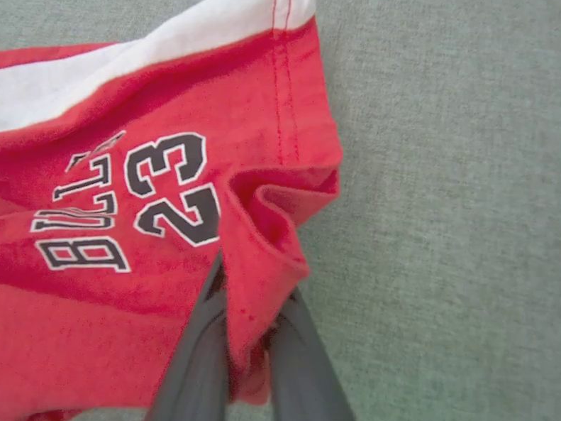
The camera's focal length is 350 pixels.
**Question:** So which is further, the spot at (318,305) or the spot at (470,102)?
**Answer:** the spot at (470,102)

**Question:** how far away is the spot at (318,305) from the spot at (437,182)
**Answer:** about 2.4 inches

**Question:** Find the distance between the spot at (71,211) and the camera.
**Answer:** about 4.6 inches

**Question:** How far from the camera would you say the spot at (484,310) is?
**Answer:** about 4.5 inches

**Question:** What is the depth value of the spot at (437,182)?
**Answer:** about 5.2 inches

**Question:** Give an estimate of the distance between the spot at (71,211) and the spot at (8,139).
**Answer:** about 1.7 inches

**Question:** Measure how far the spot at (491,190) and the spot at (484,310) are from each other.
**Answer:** about 1.7 inches

